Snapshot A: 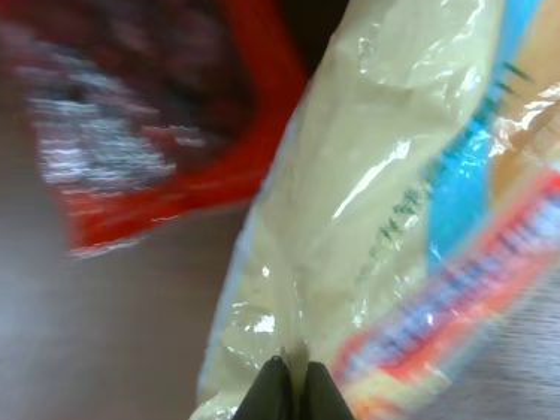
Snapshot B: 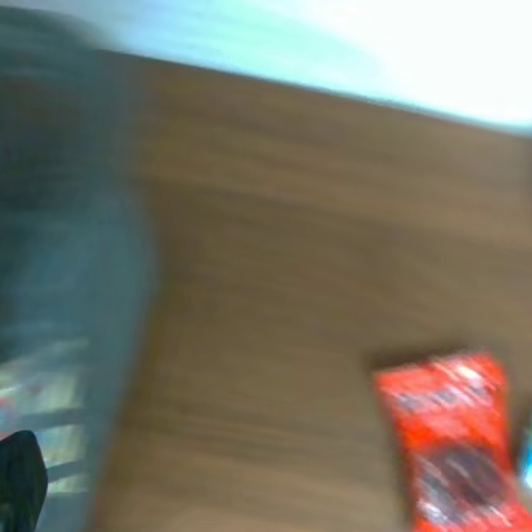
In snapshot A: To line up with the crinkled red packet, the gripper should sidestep left.
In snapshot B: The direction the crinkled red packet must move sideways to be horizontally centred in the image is left.
